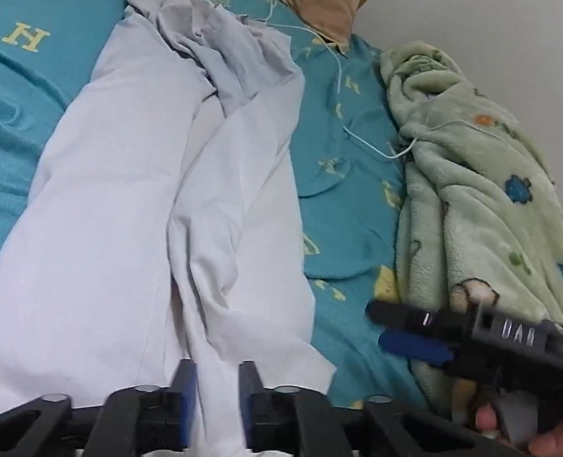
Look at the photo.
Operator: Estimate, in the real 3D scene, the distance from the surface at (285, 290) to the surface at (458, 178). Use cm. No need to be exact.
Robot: 39 centimetres
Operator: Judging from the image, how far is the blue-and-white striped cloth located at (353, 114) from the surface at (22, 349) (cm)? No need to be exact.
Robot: no blue-and-white striped cloth in view
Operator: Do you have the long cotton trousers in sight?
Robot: yep
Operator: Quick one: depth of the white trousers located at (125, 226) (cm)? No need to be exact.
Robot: 28 centimetres
